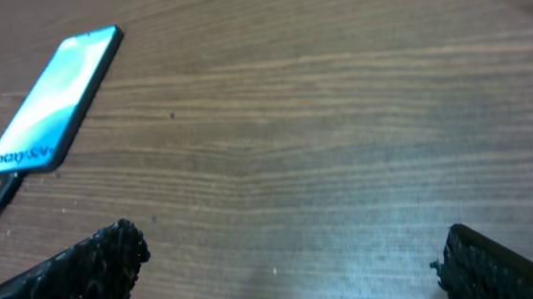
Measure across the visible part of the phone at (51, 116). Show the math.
Real size ≈ 15.8 cm
Edge pixels: (17, 170), (109, 26)
Apparent size = √((109 - 17)² + (170 - 26)²) = 171 px
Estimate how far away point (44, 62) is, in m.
0.335
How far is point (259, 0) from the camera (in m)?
0.281
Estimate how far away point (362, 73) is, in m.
0.200
